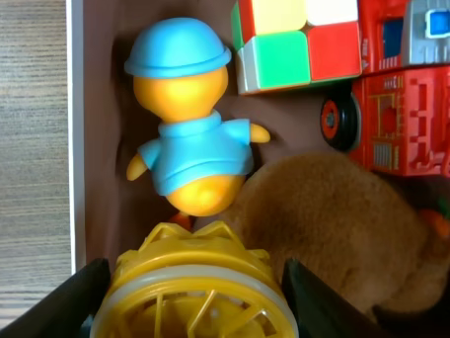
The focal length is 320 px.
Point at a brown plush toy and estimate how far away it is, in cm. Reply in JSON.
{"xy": [317, 212], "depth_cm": 14.1}
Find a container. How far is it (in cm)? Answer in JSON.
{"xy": [119, 209], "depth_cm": 20.2}
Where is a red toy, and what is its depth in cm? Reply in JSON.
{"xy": [412, 122], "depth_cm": 13.6}
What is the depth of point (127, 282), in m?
0.08
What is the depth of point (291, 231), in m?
0.14
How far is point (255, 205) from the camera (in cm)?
14.9
